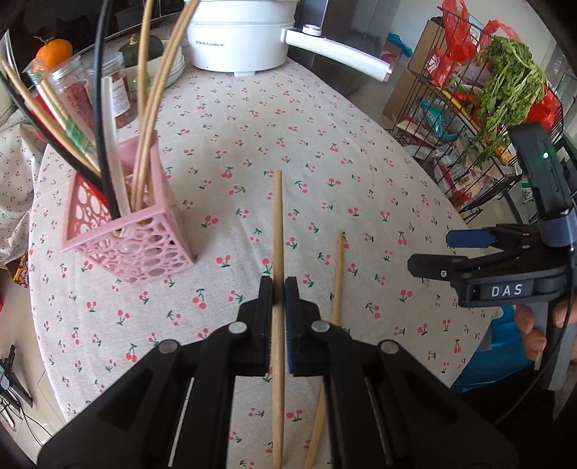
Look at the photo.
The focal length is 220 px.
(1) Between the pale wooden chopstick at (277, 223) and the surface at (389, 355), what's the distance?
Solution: 10.5 centimeters
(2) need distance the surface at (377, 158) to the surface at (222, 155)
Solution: 21.8 centimeters
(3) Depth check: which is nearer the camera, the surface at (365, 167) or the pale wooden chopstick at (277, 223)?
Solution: The pale wooden chopstick at (277, 223)
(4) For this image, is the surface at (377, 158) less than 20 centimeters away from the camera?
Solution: No
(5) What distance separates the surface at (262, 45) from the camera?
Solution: 29.6 centimeters
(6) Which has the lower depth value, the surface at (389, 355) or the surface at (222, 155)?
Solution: The surface at (389, 355)
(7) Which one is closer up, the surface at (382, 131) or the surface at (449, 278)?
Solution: The surface at (449, 278)
